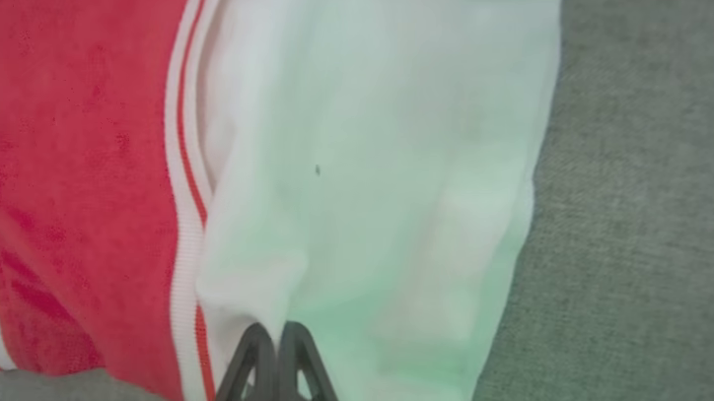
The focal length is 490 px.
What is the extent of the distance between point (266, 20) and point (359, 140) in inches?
1.28

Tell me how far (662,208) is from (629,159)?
1.4cm

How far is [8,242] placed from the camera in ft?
0.408

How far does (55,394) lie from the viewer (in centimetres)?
13.5

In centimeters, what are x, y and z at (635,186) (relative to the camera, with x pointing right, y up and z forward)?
(6.5, 0.2, 13.0)

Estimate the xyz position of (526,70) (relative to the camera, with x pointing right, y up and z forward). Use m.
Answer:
(0.038, 0.029, 0.125)

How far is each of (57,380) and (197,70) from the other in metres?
0.105

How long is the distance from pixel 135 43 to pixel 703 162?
0.141 meters

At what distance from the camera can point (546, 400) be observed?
0.414ft

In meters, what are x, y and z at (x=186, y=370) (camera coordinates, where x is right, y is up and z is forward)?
(-0.044, -0.044, 0.117)

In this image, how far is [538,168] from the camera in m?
0.131

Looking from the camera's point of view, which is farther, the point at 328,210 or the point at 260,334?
the point at 328,210

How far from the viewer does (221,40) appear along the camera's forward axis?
0.380 feet

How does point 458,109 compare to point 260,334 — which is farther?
point 458,109

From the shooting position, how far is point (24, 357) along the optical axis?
0.416ft

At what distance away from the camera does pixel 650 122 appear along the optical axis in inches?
5.16

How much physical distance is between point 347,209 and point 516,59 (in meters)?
0.050

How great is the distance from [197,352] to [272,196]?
0.045m

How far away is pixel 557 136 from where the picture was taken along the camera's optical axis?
13.2 cm

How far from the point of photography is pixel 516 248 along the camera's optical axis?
12.5cm
